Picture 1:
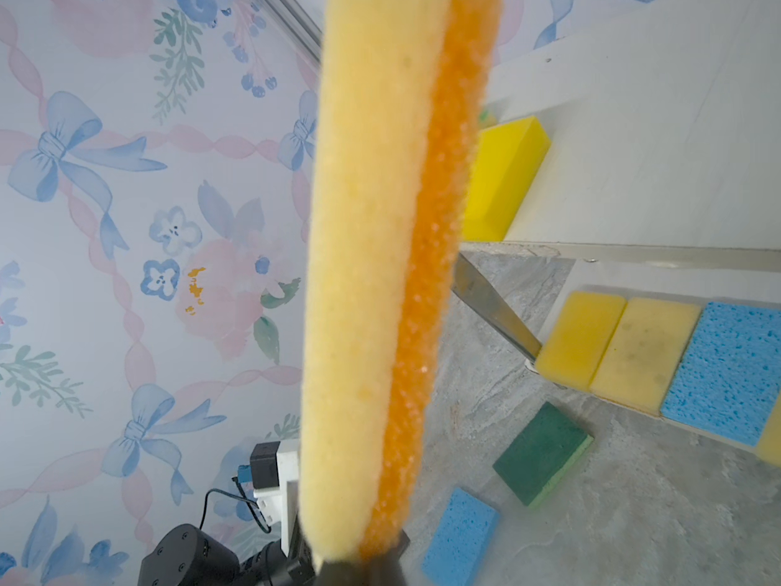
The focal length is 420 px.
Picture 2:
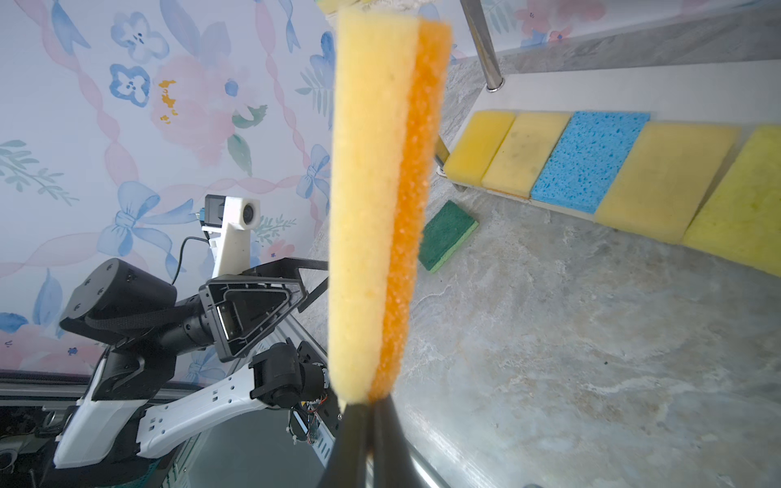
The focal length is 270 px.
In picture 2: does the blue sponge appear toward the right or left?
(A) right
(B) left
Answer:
(A) right
